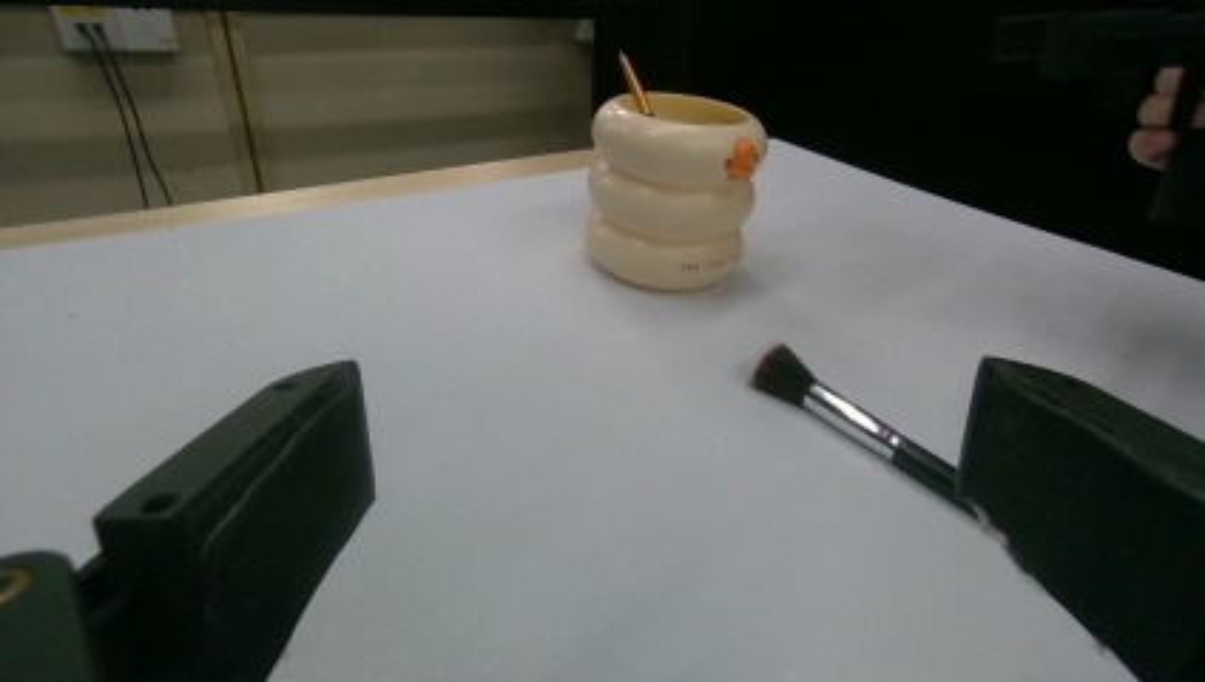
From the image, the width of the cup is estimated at 10 cm.
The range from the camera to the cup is 32 cm.
